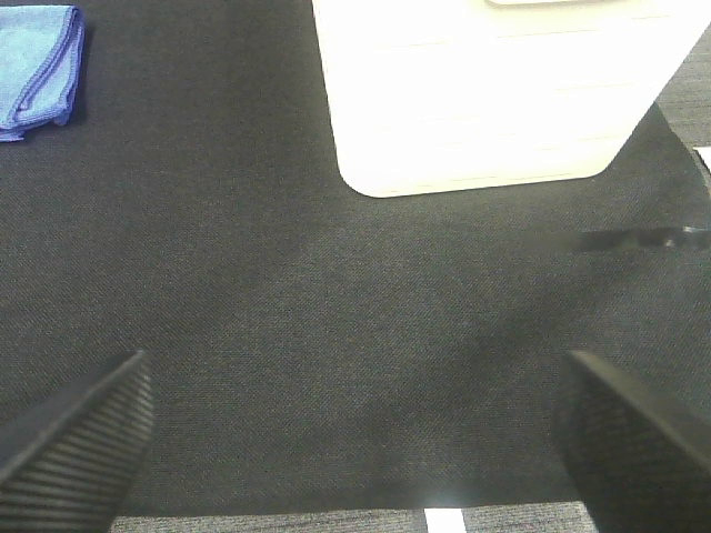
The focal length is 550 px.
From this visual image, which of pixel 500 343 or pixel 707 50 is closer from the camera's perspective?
pixel 500 343

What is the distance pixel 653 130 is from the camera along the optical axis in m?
0.452

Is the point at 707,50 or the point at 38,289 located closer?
the point at 38,289

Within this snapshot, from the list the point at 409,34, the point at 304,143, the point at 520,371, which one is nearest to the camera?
the point at 409,34

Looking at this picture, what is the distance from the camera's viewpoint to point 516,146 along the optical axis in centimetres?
37.1

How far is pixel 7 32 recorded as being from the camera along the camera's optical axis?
504mm

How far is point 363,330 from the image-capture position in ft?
1.173

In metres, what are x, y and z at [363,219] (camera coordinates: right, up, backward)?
(0.006, 0.021, -0.408)

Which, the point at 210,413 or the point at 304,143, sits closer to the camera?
the point at 210,413

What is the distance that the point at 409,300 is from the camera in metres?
0.369

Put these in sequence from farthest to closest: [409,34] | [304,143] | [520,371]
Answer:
[304,143], [520,371], [409,34]

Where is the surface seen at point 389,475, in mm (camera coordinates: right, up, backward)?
(19, -126, -308)

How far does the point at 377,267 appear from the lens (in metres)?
0.385

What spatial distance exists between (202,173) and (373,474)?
0.843ft

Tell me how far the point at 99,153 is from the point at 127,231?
0.284ft

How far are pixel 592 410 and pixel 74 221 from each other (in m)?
0.400

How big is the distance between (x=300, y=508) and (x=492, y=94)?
25.3 centimetres

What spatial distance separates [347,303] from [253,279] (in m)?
0.067

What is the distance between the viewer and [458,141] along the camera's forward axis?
0.361 meters

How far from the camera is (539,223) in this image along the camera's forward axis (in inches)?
15.81

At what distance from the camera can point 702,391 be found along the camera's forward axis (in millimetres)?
332

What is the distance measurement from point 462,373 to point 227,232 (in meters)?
0.191

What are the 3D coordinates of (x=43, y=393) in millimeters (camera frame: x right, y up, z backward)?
(-186, -87, -335)
